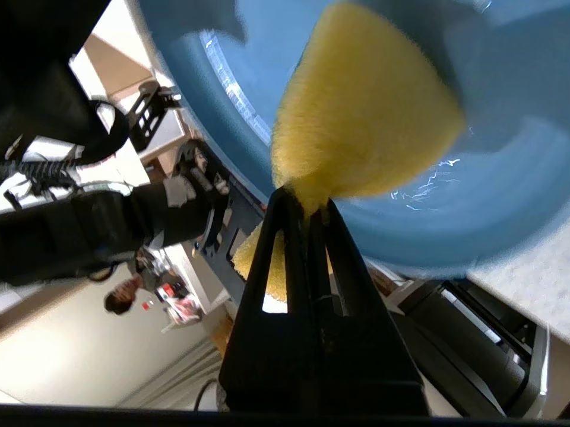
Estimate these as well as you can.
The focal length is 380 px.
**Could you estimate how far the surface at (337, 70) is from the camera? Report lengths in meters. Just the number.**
0.114

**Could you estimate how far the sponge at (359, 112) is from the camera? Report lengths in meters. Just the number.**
0.116

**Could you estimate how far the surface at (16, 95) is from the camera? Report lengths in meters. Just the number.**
0.148

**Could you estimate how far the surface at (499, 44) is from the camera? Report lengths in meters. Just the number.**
0.118

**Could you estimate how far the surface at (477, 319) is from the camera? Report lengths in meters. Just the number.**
0.466

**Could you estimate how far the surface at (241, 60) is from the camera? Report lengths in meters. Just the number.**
0.209

